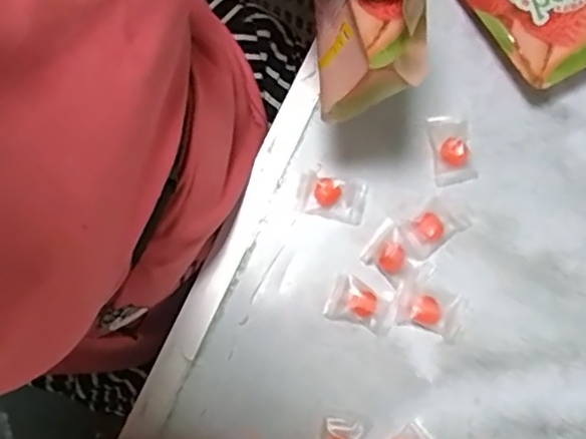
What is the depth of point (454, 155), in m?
0.465
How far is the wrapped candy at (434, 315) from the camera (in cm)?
44.1
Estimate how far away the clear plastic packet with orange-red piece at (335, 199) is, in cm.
46.2
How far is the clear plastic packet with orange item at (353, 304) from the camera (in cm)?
44.3
